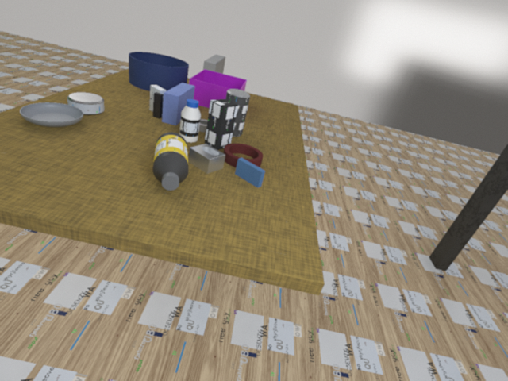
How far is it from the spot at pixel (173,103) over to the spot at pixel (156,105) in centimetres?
6.2
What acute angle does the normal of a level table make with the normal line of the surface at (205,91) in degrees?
90
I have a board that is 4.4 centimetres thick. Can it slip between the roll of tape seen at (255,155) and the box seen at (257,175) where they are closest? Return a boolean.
False
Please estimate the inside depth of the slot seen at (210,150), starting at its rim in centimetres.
1.0
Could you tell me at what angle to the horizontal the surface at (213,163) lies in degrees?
90
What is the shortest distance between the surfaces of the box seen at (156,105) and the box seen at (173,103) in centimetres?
1.2
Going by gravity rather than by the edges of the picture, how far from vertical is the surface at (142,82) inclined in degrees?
1
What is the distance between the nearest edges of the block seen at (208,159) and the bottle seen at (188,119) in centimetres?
8.3
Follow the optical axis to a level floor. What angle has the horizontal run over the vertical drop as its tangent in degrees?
60
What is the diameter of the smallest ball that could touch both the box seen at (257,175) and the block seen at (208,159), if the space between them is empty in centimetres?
3.4
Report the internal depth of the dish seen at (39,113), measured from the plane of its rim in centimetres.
2.0
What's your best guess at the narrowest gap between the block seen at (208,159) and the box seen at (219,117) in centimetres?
5.8
